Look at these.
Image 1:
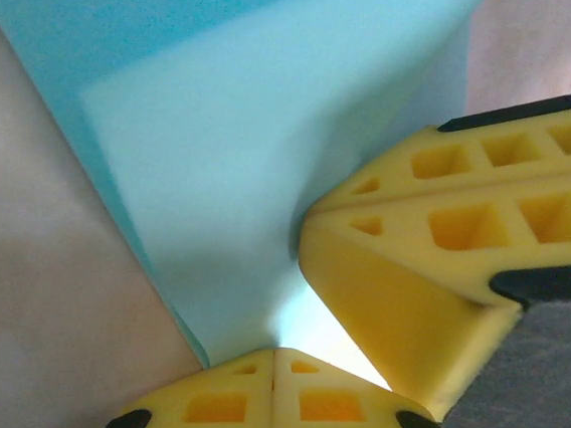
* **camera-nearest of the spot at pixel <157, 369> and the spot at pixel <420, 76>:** The spot at pixel <157, 369>
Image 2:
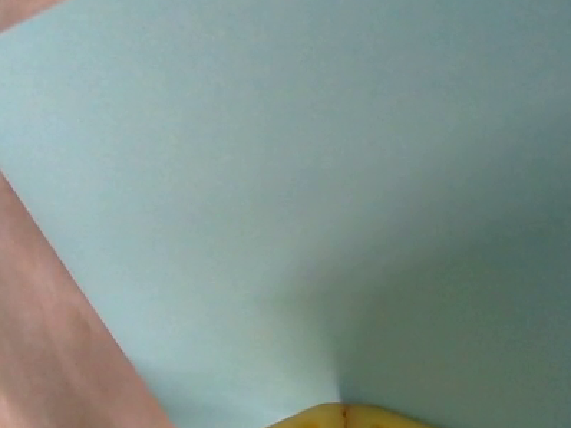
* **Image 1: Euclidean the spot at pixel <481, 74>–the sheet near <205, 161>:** 9.3 centimetres
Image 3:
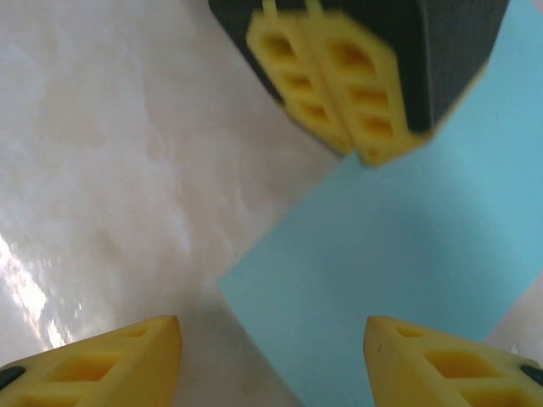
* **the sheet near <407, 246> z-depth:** 12.9 centimetres
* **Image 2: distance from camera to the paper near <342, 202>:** 7.8 centimetres
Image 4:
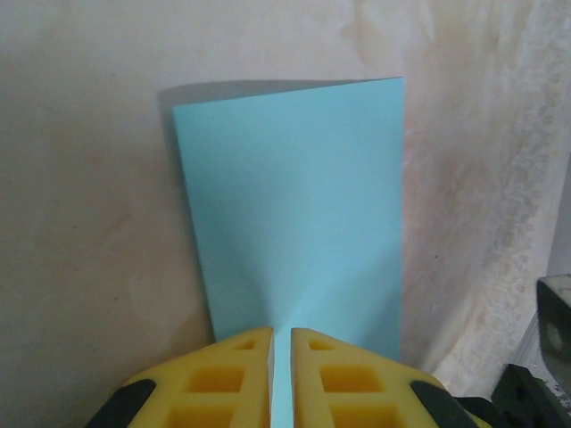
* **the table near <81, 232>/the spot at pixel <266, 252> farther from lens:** The spot at pixel <266, 252>
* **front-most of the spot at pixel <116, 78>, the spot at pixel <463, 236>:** The spot at pixel <116, 78>
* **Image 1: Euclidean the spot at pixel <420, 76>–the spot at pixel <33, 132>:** 8.3 centimetres
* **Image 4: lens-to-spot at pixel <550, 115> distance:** 33.9 centimetres
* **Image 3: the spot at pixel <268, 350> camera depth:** 11.4 centimetres
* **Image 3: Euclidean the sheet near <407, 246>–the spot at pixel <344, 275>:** 2.9 centimetres
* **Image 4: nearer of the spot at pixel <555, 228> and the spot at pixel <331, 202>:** The spot at pixel <331, 202>
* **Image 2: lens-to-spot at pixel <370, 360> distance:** 8.3 centimetres
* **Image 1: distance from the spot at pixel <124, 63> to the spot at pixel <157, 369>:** 5.2 centimetres
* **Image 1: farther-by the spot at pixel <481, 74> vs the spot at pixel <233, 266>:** 4.2 centimetres
